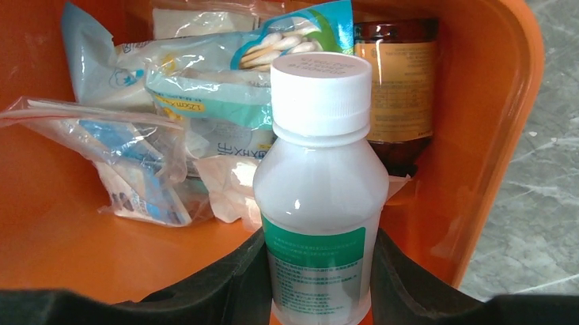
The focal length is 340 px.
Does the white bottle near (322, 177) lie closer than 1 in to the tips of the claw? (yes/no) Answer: no
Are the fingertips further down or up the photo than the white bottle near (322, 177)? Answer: down
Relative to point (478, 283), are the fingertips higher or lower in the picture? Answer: higher
